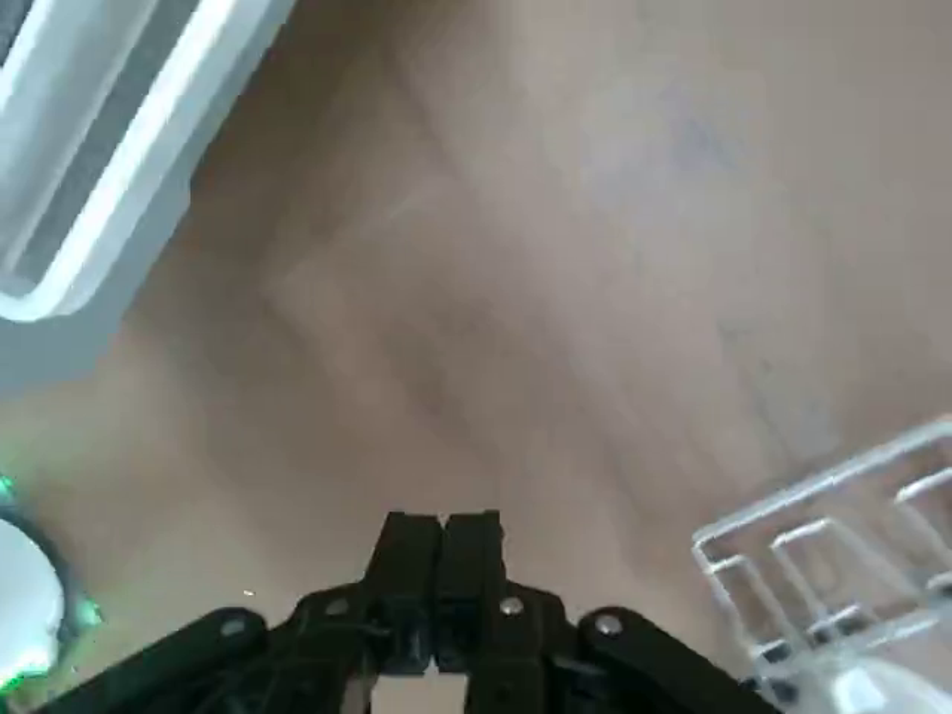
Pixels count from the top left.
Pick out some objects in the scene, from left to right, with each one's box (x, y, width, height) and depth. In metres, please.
white plastic container: [0, 0, 293, 323], 0.167 m
white wire dish rack: [693, 418, 259, 287], 0.412 m

